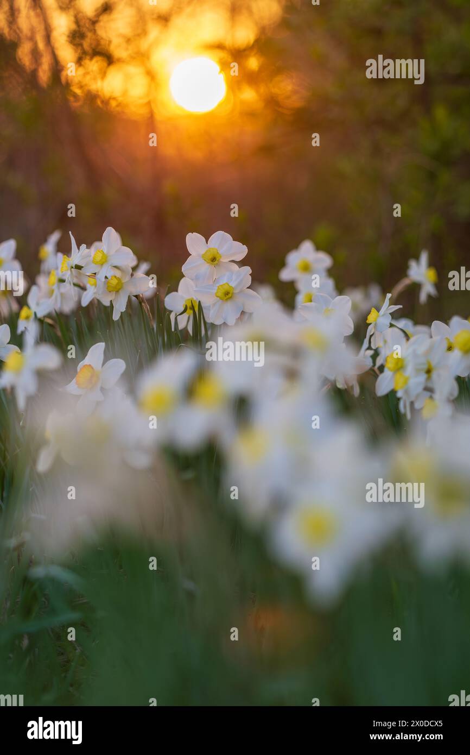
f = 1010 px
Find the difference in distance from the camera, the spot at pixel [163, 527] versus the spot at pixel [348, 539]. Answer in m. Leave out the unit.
0.252
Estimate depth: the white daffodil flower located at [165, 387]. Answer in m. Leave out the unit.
0.818
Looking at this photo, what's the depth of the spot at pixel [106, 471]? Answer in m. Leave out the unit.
0.819
